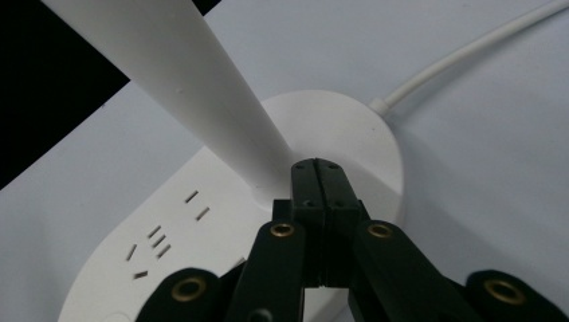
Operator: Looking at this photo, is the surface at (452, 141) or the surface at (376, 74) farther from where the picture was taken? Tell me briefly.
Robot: Probably the surface at (376, 74).
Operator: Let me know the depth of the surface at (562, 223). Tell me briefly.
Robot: Close to 11.0 cm.
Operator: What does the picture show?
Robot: A black gripper is held over a white object with a rounded base, an upright post and a cord.
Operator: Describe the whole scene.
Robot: A white object with a rounded, flat base and a thick slanted post rests on a pale, bluish-white surface, with a white cord running from the base toward the upper right. Several small, short slots or strips are visible on the base. The dark jaws of a gripper reach in from the bottom, and the upper left corner is black.
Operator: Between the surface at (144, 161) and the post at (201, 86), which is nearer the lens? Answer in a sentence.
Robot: The nearer one is the post at (201, 86).
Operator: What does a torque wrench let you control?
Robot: How tightly a fastener is turned
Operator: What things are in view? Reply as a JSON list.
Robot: ["black gripper", "white rounded base", "white post", "white cord", "pale surface"]
